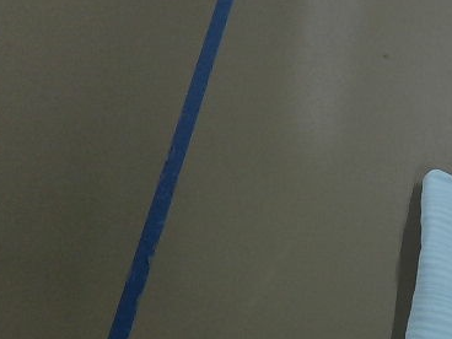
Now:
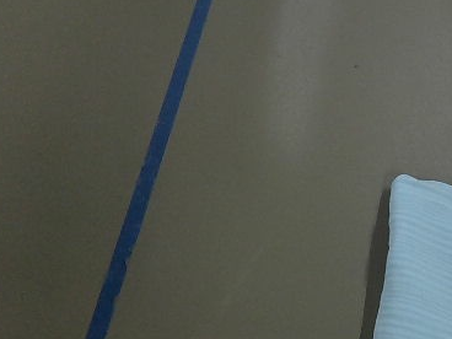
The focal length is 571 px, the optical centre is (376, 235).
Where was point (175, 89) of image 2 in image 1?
[199, 80]
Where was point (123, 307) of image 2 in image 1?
[146, 308]
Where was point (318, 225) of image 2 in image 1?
[347, 223]
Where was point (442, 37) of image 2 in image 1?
out of view
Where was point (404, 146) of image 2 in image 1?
[436, 140]
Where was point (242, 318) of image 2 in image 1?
[269, 320]
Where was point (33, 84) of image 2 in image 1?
[54, 76]
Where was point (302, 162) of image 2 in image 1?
[330, 157]
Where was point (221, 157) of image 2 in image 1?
[247, 152]
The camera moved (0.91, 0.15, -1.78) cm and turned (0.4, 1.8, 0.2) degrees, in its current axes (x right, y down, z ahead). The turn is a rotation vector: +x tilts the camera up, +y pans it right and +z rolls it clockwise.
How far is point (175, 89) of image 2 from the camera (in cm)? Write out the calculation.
In image 1: (199, 80)
Lens distortion: small
Without the rotation = (199, 80) rotated by (-0.4, -1.8, -0.2) degrees = (179, 83)
Shift in y = 83 − 89 = -6 px, too small to triangulate
Estimated depth ≈ 38.6 cm
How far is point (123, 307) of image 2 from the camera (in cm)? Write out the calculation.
In image 1: (146, 308)
Lens distortion: small
Without the rotation = (146, 308) rotated by (-0.4, -1.8, -0.2) degrees = (125, 314)
Shift in y = 314 − 307 = 7 px, too small to triangulate
Estimated depth ≈ 33.1 cm
